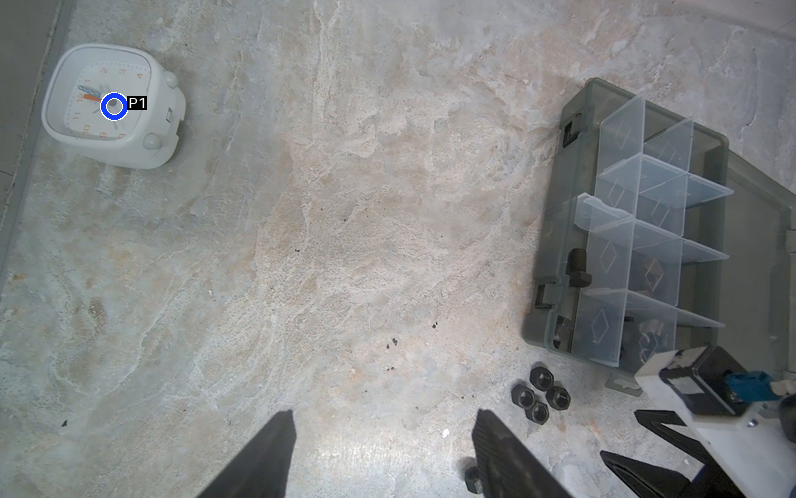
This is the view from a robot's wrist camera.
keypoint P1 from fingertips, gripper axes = Left by 23.3 cm, up by 9.5 cm, forward by 21.7 cm.
